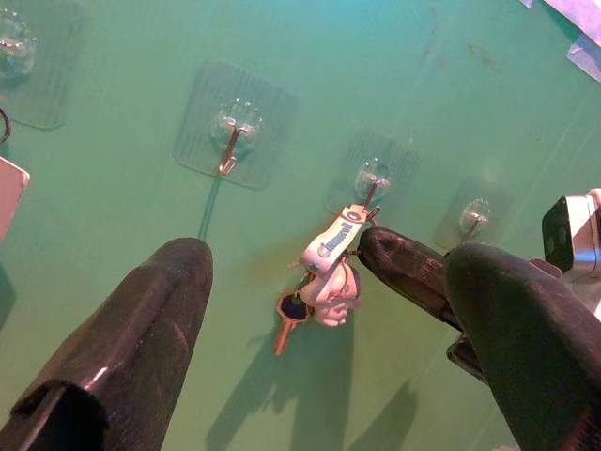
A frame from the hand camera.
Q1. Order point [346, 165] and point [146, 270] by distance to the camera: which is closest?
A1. point [146, 270]

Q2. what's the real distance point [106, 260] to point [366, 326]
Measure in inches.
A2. 7.3

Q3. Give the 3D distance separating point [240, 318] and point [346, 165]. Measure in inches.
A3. 4.8

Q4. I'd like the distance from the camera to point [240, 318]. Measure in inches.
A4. 9.9

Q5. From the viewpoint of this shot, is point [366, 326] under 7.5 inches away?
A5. No.

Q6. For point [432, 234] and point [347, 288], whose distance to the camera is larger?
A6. point [432, 234]

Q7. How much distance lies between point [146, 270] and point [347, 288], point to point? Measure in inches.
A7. 6.4

